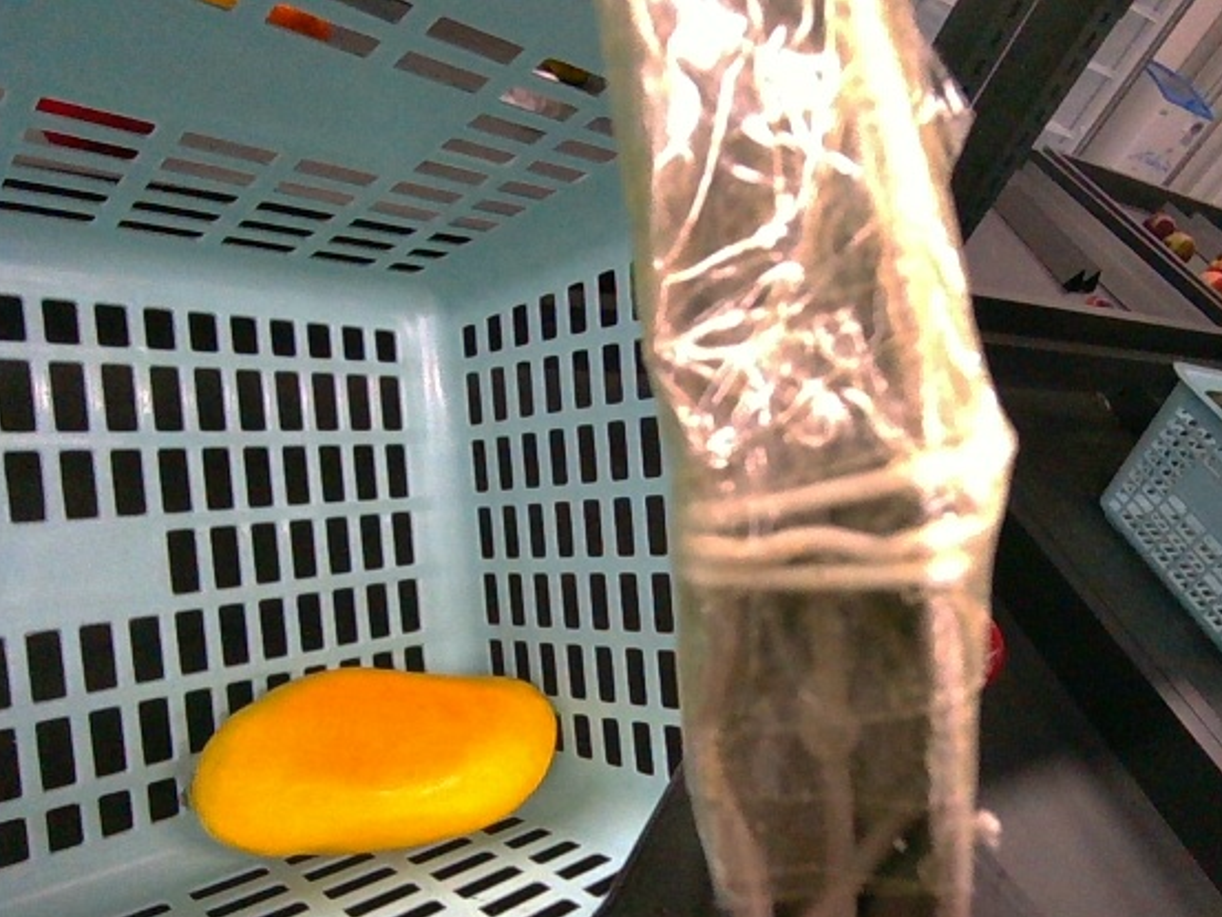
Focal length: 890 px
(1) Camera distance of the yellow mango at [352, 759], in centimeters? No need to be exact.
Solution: 29 cm
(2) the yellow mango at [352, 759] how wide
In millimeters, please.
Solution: 64 mm
